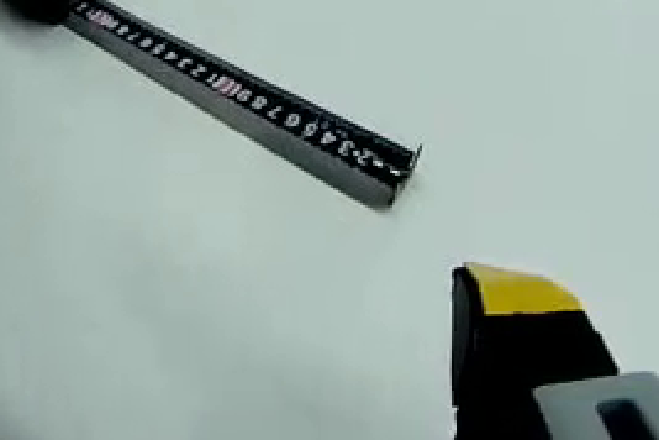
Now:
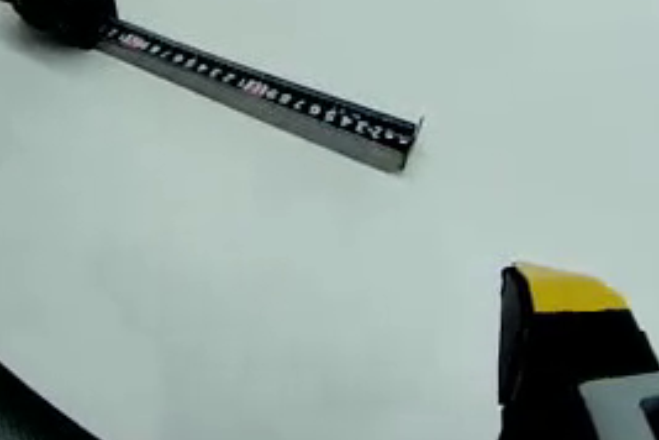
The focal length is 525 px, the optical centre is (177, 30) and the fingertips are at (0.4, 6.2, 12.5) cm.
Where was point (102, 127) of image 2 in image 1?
[66, 116]
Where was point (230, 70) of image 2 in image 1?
[201, 61]
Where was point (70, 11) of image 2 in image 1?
out of view
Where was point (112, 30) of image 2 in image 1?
[81, 5]
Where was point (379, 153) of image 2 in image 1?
[363, 184]
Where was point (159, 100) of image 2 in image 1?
[125, 90]
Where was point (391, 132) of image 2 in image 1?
[381, 158]
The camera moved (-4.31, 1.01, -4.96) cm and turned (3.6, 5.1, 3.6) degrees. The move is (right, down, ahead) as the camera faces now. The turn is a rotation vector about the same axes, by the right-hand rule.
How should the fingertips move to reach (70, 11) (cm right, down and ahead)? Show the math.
In image 1: out of view, so can't triangulate
Depth by eye ≈ 36.5 cm
Right of the camera = (x − centre x) × depth / focal length = (70 − 177) × 36.5 / 525 = -7.4 cm
Down from the camera = (y − centre y) × depth / focal length = (11 − 30) × 36.5 / 525 = -1.3 cm
Offset = (right, down, depth) − fingertips = (-7.4, -1.3, 36.5) − (0.4, 6.2, 12.5) = (-7.8, -7.5, 24.0) cm
Is that point where the fingertips would close? no
